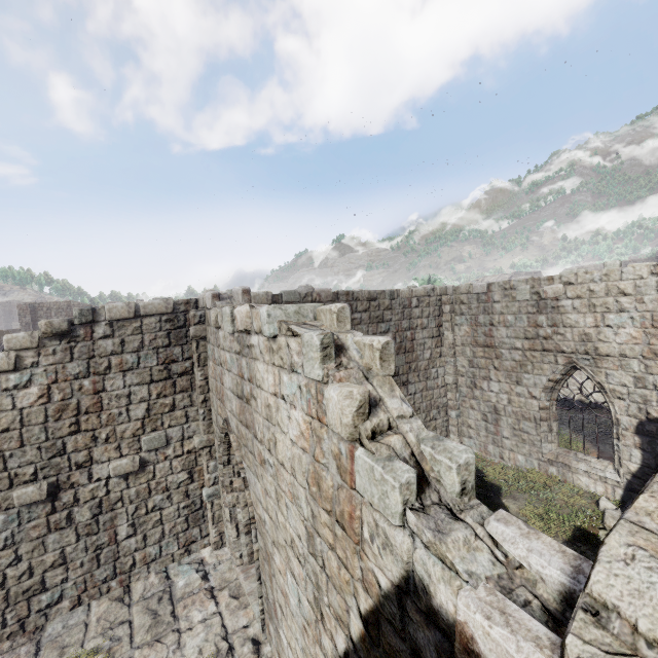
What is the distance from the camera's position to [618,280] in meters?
8.63

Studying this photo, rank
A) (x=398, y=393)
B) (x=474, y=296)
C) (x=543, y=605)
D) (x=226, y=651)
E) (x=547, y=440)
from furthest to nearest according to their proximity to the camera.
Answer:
1. (x=474, y=296)
2. (x=547, y=440)
3. (x=226, y=651)
4. (x=398, y=393)
5. (x=543, y=605)

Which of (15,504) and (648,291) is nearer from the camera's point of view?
(15,504)

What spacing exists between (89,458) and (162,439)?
1.54 meters

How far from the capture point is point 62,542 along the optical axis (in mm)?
7484

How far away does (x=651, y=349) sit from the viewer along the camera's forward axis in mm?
8219

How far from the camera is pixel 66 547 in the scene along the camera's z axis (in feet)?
24.7

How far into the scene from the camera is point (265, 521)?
546cm

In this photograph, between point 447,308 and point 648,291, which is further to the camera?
point 447,308

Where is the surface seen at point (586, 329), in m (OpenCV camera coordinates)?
(7.33, 0.01, 9.37)

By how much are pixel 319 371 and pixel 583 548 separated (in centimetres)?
907

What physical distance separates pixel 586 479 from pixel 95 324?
1415 centimetres

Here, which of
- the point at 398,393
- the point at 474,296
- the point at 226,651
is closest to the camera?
the point at 398,393

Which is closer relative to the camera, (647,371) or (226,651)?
(226,651)

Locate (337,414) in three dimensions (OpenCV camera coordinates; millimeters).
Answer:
(72, 711, 2725)

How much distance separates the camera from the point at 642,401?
8570 mm

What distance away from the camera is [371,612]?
2730mm

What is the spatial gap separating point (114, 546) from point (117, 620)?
148cm

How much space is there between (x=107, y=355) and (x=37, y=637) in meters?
6.10

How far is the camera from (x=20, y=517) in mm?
7102

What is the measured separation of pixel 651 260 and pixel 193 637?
5155cm

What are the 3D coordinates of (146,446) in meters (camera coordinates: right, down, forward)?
(-4.54, 2.93, 8.19)

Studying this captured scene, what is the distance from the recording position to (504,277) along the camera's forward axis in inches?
2525
